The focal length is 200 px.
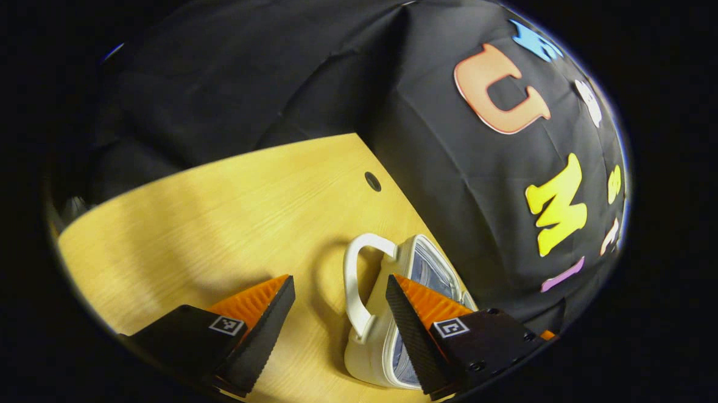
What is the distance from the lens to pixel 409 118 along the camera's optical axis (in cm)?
46.9

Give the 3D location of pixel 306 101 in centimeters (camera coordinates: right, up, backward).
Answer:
(-15.6, 35.2, -51.1)

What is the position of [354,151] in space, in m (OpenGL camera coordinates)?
(-0.011, 0.136, -0.454)

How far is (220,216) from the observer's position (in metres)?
0.139

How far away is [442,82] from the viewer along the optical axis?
0.389 m

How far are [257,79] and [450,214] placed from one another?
706 mm

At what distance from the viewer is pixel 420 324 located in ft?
0.257

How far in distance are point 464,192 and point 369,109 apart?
1.258 feet

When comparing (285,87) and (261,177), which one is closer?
(261,177)

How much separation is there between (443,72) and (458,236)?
22.22 inches

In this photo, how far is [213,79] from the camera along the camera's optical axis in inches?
11.24

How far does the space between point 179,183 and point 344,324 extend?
9.01 inches

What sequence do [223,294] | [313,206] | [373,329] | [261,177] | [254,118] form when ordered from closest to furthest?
[223,294] < [373,329] < [261,177] < [313,206] < [254,118]

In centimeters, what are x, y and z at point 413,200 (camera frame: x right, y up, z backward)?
(16.8, 0.4, -58.0)

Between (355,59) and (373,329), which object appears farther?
(355,59)

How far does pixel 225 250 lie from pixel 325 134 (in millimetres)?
532

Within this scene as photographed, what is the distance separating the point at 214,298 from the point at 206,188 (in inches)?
4.34

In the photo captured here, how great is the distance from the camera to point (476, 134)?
16.83 inches

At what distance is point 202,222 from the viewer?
0.122 meters

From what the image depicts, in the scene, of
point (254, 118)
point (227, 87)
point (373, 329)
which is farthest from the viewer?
point (254, 118)

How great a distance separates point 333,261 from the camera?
216 millimetres

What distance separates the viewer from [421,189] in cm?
55.5

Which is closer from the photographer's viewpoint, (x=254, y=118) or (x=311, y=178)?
(x=311, y=178)
